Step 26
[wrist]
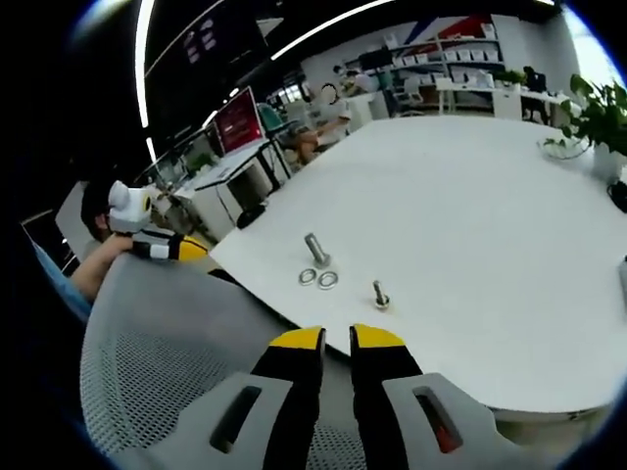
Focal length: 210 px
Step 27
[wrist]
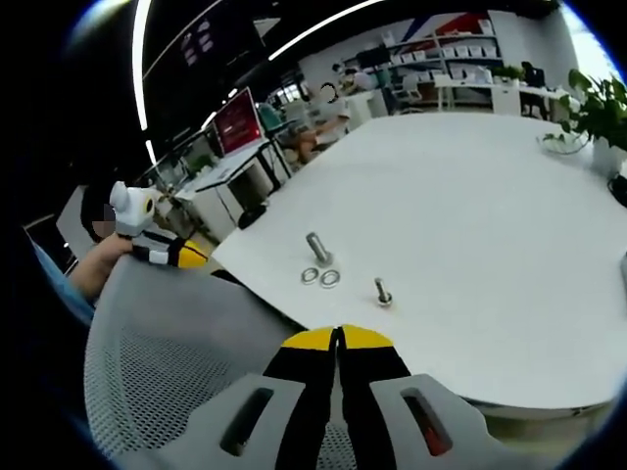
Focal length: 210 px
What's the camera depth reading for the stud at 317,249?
36 cm
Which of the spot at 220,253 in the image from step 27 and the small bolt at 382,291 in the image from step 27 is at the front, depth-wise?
The small bolt at 382,291 in the image from step 27
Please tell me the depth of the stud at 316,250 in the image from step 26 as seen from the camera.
36 cm
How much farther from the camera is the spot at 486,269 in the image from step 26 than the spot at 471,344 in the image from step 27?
6 cm
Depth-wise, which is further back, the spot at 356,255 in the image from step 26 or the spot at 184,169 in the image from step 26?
The spot at 184,169 in the image from step 26
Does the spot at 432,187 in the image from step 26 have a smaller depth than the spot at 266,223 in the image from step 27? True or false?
True
